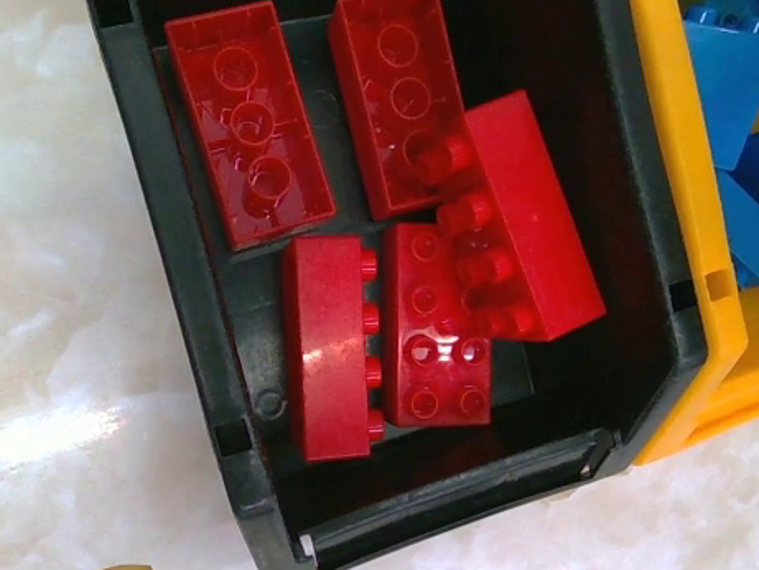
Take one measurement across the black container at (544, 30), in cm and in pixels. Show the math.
Actual size ≈ 11.8 cm
Edges: (170, 282), (657, 143)
Size in pixels = √((657 - 170)² + (282 - 143)²) = 506 px
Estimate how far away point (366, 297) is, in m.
0.21
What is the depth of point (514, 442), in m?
0.20
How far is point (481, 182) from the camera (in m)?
0.17
